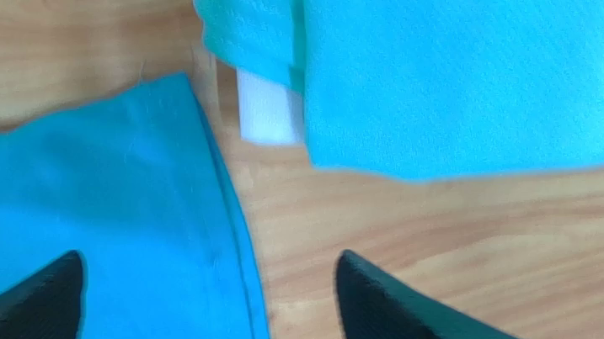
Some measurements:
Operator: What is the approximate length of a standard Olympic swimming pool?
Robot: A standard Olympic swimming pool is 50 metres long.
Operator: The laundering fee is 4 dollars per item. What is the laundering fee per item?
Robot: The laundering fee is 4 dollars per item.
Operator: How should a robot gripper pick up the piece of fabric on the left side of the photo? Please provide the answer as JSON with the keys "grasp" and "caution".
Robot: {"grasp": "Pinch the material gently at an edge or corner and lift it slowly.", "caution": "Avoid scraping the surface beneath or pulling on loose threads."}
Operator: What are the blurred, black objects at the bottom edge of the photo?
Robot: The gripper's fingers
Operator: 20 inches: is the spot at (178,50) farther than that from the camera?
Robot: Nope
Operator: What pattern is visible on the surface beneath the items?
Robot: The surface displays a light brown wood grain pattern.
